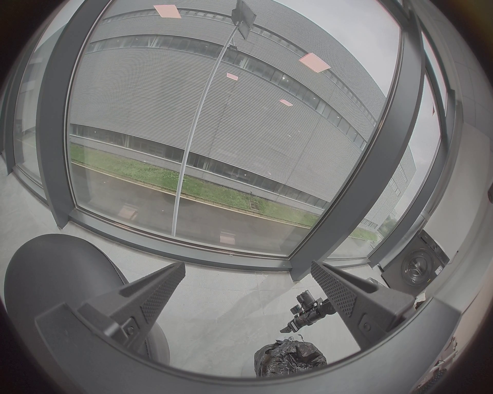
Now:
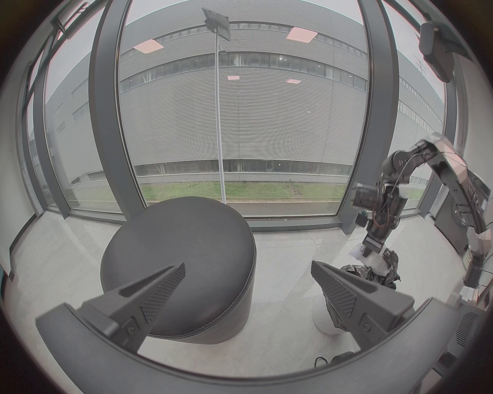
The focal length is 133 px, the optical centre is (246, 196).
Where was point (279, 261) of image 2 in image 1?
[212, 308]
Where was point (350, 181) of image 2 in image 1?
[314, 231]
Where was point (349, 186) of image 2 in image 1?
[311, 234]
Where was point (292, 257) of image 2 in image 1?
[228, 304]
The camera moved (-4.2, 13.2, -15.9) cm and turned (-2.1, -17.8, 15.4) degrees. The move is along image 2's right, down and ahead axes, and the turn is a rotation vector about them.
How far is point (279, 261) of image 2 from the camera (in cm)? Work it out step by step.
In image 1: (212, 308)
Lens distortion: too large to triangulate
Estimated depth ≈ 64.8 cm
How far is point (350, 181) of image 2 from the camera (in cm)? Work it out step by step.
In image 1: (314, 231)
Lens distortion: too large to triangulate
Estimated depth ≈ 70.6 cm
